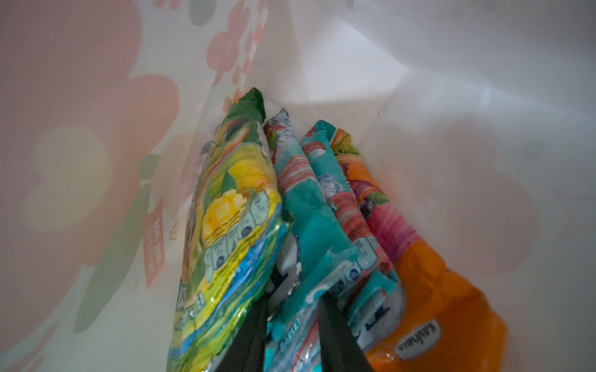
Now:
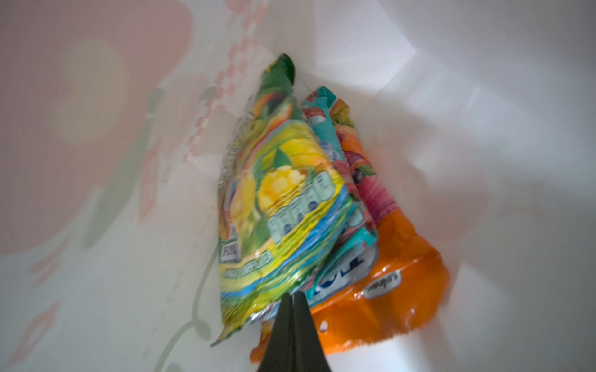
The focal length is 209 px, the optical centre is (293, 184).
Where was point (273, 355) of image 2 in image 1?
on the gripper
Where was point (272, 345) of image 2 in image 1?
on the gripper
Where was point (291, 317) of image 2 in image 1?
on the gripper
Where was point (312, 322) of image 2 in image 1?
on the gripper
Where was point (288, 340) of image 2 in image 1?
on the gripper
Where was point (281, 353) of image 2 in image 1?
on the gripper
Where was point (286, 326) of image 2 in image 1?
on the gripper
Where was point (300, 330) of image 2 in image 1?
on the gripper
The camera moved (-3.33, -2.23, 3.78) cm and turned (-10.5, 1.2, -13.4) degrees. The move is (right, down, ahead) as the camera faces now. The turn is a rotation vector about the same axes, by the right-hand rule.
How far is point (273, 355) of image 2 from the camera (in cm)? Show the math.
Match in image 1: it moves with the camera, so can't triangulate
Depth by eye ≈ 6.1 cm
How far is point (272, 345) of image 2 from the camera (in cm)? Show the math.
Match in image 1: it moves with the camera, so can't triangulate
Depth by eye ≈ 6.5 cm
